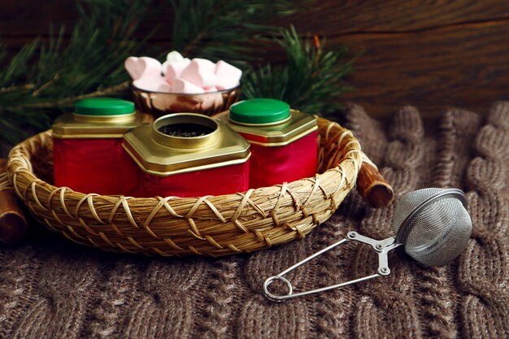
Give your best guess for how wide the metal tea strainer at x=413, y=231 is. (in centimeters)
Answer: Maybe 4.1 cm.
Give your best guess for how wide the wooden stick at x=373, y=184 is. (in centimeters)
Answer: Maybe 2.2 cm.
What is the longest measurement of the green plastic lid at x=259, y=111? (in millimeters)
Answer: Somewhere around 42 mm.
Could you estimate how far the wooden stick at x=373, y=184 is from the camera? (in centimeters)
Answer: Looks like 64.8 cm.
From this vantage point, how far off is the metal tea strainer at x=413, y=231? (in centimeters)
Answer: I'd say 59.0 cm.
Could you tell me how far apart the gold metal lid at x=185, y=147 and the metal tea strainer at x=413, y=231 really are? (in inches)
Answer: It comes to 6.4 in.
